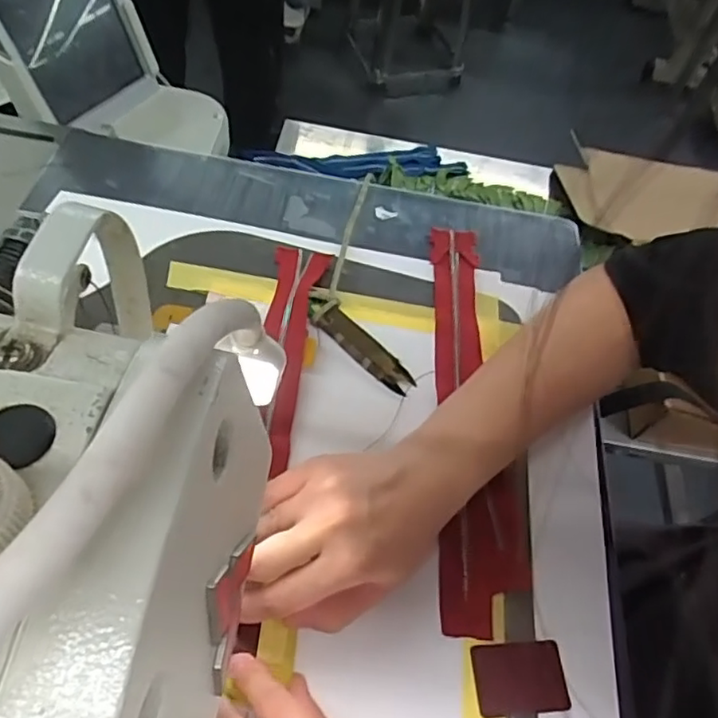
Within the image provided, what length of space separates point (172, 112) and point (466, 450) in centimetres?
57.7

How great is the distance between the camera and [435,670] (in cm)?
33.4

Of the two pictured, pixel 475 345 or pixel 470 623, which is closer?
pixel 470 623

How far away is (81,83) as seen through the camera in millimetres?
663

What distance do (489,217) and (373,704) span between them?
0.381 metres

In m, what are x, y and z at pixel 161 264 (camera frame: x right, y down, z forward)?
(-0.150, -0.072, 0.459)

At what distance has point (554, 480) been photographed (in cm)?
40.8

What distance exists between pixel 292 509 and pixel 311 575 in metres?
0.039

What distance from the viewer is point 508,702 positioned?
332 mm

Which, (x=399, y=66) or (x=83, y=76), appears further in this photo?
(x=399, y=66)

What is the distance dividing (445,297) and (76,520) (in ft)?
1.330

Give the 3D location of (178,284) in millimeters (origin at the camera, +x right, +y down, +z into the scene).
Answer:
(-135, -56, 453)

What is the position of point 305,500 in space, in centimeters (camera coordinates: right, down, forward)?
(-2.8, 7.5, 32.4)

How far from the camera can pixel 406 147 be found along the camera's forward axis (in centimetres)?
99.2

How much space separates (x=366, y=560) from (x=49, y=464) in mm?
222

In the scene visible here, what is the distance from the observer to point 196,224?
1.623 ft

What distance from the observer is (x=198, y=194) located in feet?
1.666

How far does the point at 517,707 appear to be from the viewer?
33.1 cm

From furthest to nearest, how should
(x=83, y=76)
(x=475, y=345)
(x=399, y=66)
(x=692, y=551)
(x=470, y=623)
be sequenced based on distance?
(x=399, y=66), (x=83, y=76), (x=692, y=551), (x=475, y=345), (x=470, y=623)

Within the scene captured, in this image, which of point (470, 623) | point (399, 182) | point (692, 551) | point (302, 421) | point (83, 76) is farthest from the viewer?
point (399, 182)

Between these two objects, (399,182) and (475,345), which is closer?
(475,345)

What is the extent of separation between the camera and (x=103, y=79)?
0.682 meters

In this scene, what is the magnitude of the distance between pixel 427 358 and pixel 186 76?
202.3 centimetres
